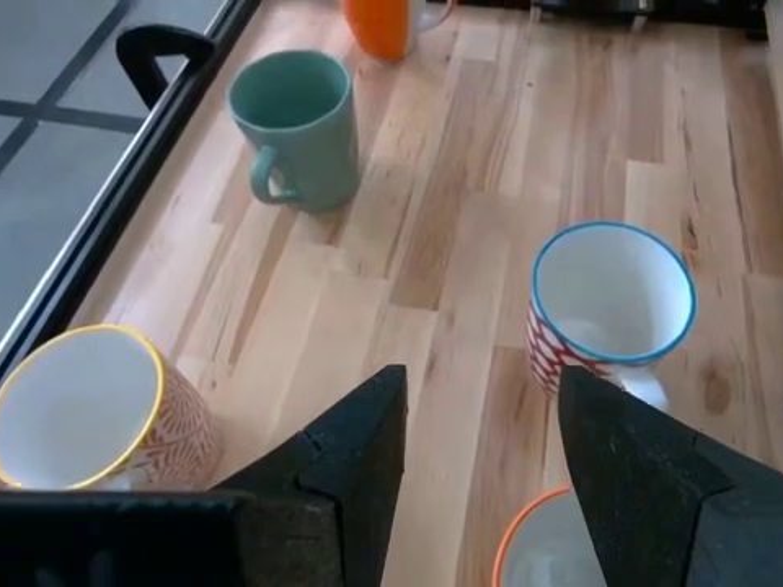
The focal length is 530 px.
1. If the end effector should aim straight at the green mug seen at x=292, y=105, what in-plane move is needed in centimetres?
left 13.3cm; up 5.7cm
2. Which way is the blue-rimmed mug seen at x=614, y=292 from the fingertips, left or right, and how far in centimetres?
right 9.1cm
3. What's the remaining forward stroke to the blue-rimmed mug seen at x=614, y=292 in centimetres?
about 19.9cm
4. Straight-line distance, gripper fingertips to the orange-patterned mug seen at x=100, y=424 in centimetres?
about 23.5cm
5. Tool tip moves 20cm along its heading. Still short of the green mug seen at x=292, y=105 afterwards?
yes
